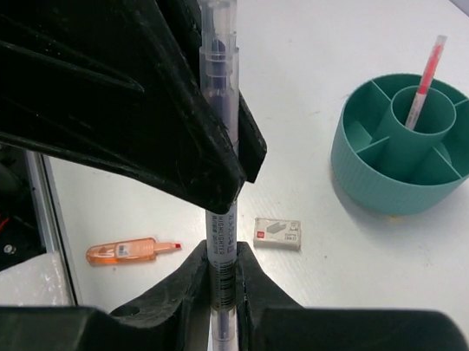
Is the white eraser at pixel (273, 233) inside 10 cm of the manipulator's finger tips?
No
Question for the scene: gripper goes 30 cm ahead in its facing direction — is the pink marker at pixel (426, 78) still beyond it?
No
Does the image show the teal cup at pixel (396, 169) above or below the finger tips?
In the image, the teal cup at pixel (396, 169) is above the finger tips.
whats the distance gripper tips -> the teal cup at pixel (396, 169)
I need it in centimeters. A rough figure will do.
It's 30 cm.
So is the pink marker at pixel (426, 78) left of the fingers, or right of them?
The pink marker at pixel (426, 78)? right.
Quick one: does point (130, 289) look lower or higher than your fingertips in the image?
In the image, point (130, 289) appears lower than the fingertips.
